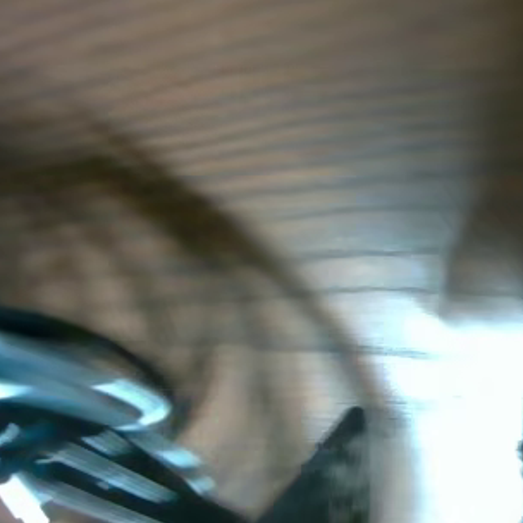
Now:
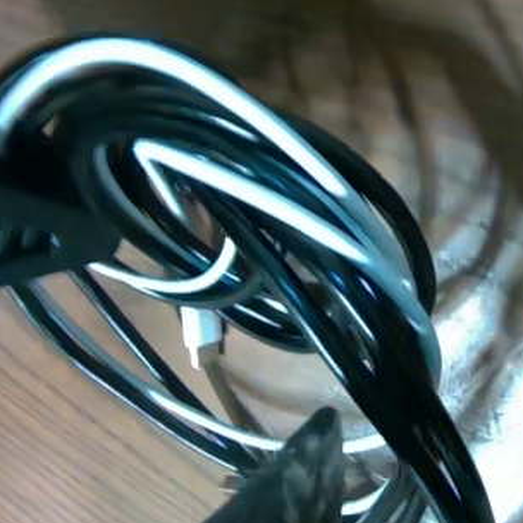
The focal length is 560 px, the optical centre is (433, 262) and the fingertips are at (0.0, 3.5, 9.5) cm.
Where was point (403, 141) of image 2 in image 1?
[103, 261]
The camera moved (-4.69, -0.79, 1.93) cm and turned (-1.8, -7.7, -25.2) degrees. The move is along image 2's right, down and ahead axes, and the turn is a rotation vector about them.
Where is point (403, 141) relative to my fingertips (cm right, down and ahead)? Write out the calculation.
Same point in image 1: (103, 261)
Lens distortion: small
With the camera's turn undone = (103, 261) rotated by (1.8, 7.7, 25.2) degrees = (227, 128)
Parallax in x = 227 - 403 = -176 px
Pixels from centre = 227 - 433 = -206 px
Depth = (focal length * move right - pixels from centre * move ahead) / parallax = (560 * (-4.69) - (-206) * 1.93) / (-176) = (-2626.4 - (-397.58)) / (-176) = -2228.82 / (-176) = 12.7 cm
Right of the camera = (x - centre x) * depth / focal length = (403 - 433) * 12.7 / 560 = -0.7 cm
Down from the camera = (y - centre y) * depth / focal length = (141 - 262) * 12.7 / 560 = -2.7 cm
Offset = (right, down, depth) - fingertips = (-0.7, -2.7, 12.7) - (0.0, 3.5, 9.5) = (-0.7, -6.2, 3.2) cm
Between the fingers? no
